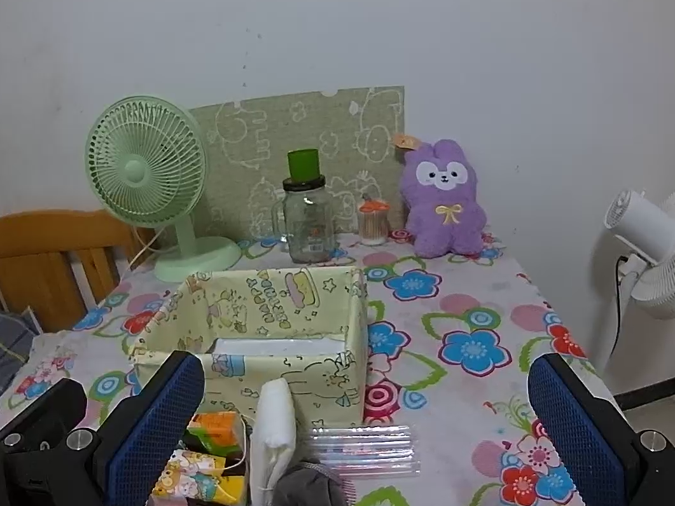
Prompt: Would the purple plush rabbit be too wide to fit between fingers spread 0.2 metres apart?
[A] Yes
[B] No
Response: B

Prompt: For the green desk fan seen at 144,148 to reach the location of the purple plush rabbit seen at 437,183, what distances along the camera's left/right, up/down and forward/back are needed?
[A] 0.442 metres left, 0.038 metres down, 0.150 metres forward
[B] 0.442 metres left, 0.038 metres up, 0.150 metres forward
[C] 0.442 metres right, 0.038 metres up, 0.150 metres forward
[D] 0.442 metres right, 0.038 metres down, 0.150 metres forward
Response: D

